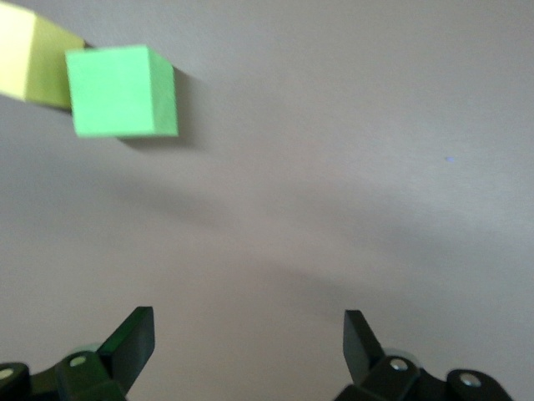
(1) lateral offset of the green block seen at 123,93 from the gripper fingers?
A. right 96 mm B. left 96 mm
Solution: B. left 96 mm
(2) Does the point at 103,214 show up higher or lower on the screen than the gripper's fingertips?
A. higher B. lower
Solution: A. higher
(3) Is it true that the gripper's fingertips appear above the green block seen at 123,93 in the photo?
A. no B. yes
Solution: A. no
